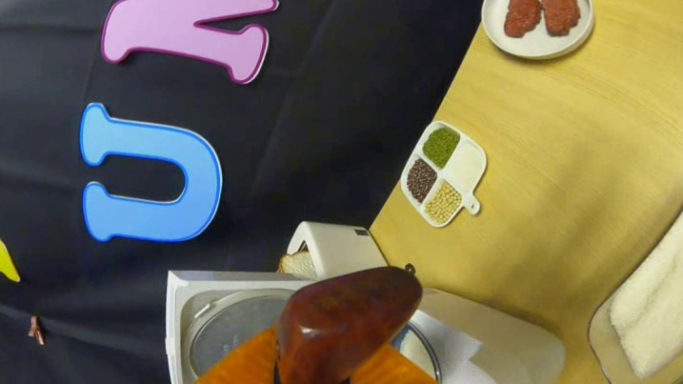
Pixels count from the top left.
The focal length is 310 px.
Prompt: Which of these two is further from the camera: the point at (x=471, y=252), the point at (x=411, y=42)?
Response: point at (x=411, y=42)

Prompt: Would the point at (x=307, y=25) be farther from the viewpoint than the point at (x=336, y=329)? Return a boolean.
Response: true

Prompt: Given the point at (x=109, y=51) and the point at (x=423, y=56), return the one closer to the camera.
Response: point at (x=109, y=51)

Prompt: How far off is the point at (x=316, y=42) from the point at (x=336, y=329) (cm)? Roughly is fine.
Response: 52

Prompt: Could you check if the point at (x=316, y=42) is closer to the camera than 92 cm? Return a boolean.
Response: true

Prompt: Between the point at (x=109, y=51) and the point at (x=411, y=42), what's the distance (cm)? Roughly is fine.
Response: 56

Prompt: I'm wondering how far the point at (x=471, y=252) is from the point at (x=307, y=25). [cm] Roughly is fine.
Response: 50

